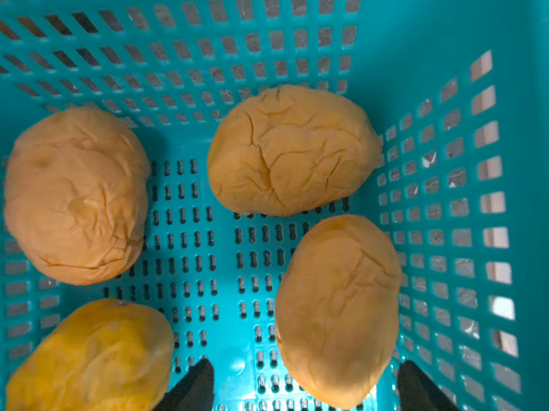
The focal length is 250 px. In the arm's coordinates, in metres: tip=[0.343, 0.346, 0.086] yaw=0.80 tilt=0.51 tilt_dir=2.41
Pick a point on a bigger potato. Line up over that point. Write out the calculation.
Bigger potato: at (297, 146)
Going straight down, the gripper lands at: (313, 347)
Offset right in the picture ≈ -0.008 m
Offset up in the picture ≈ 0.086 m
Picture right, in the arm's axes = (cos(yaw), sin(yaw)) = (cos(0.80), sin(0.80)) = (0.697, 0.717)
Picture up, in the arm's axes = (-sin(yaw), cos(yaw)) = (-0.717, 0.697)
Move = offset right · picture right + offset up · picture up = -0.008 · (0.697, 0.717) + 0.086 · (-0.717, 0.697) = (-0.067, 0.054) m
Goal = tip + move = (0.343, 0.346) + (-0.067, 0.054) = (0.276, 0.400) m
Length of the move = √((-0.067)² + 0.054²) = 0.086 m
Lined up before moving (within 0.02 m)? 0.086 ≥ 0.02, so no
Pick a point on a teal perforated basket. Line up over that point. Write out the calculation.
Teal perforated basket: at (468, 77)
Going straight down, the gripper lands at: (313, 347)
Offset right in the picture ≈ 0.054 m
Offset up in the picture ≈ 0.100 m
Picture right, in the arm's axes = (cos(yaw), sin(yaw)) = (cos(0.80), sin(0.80)) = (0.697, 0.717)
Picture up, in the arm's axes = (-sin(yaw), cos(yaw)) = (-0.717, 0.697)
Move = offset right · picture right + offset up · picture up = 0.054 · (0.697, 0.717) + 0.100 · (-0.717, 0.697) = (-0.034, 0.108) m
Goal = tip + move = (0.343, 0.346) + (-0.034, 0.108) = (0.309, 0.454) m
Length of the move = √((-0.034)² + 0.108²) = 0.113 m
Lined up before moving (within 0.02 m)? 0.113 ≥ 0.02, so no
